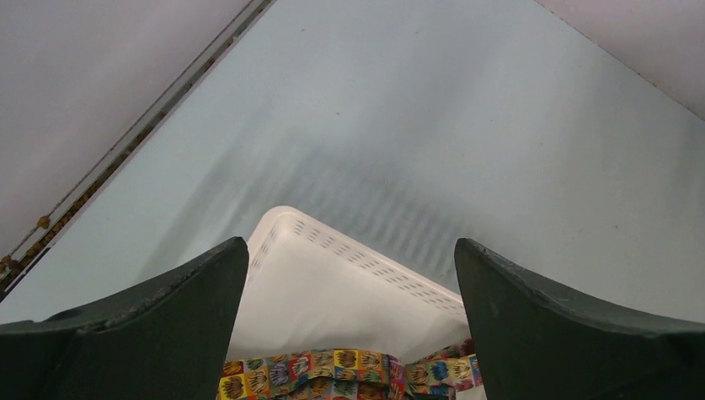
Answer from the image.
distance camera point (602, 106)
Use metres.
0.511
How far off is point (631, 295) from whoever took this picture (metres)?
0.447
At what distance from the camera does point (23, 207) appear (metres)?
0.347
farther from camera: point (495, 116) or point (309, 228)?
point (495, 116)
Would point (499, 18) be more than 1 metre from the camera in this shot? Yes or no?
No
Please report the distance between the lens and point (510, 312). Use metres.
0.096
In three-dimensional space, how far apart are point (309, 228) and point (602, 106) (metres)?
0.465
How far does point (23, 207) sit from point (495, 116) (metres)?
0.531
